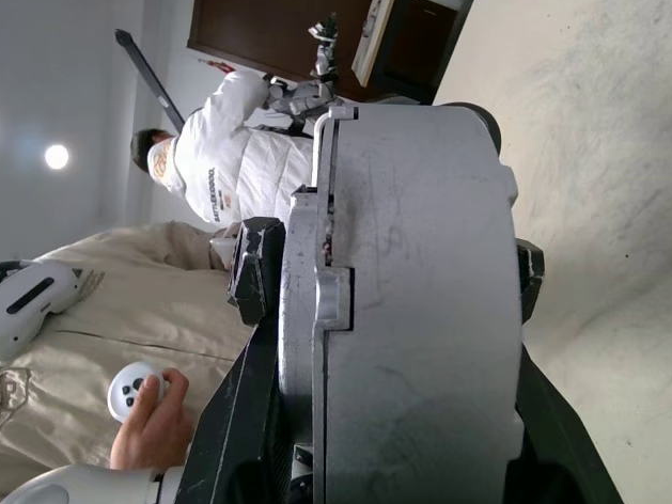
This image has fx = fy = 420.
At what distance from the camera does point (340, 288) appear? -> Around 59 mm
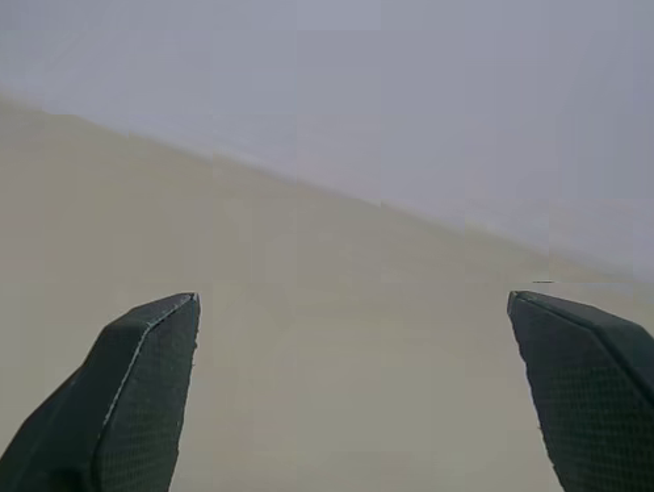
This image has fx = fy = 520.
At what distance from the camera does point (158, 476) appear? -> Around 74 mm
